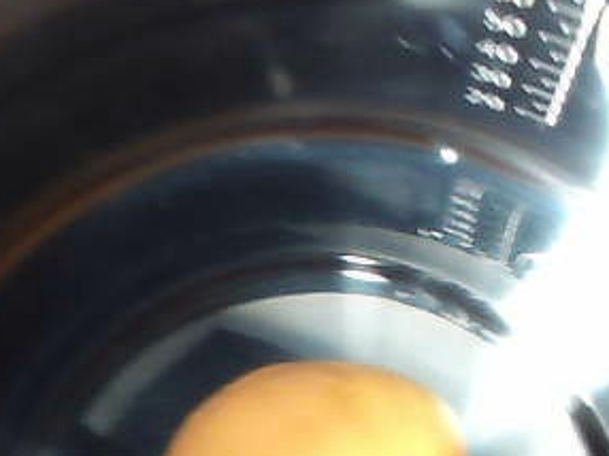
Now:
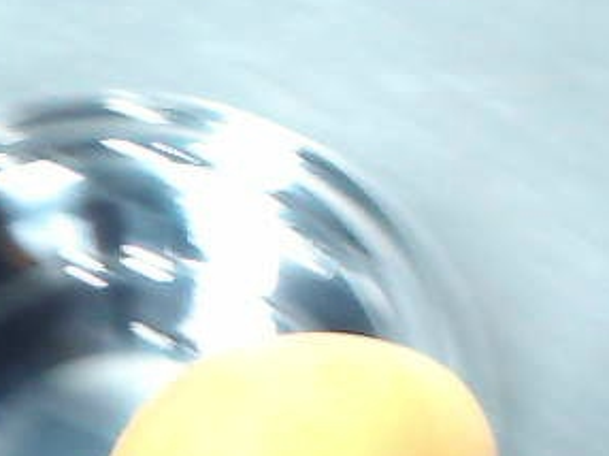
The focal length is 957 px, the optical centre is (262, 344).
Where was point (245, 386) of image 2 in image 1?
moved
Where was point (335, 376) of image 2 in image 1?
moved
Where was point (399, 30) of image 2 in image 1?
out of view
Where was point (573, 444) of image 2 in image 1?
out of view
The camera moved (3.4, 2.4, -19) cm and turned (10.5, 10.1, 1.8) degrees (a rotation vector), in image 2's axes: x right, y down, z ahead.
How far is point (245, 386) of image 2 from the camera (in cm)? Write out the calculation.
Same point in image 1: it moved, so can't triangulate
Depth by eye ≈ 11.4 cm
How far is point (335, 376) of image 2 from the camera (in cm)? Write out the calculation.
Same point in image 1: it moved, so can't triangulate
Depth by eye ≈ 11.5 cm
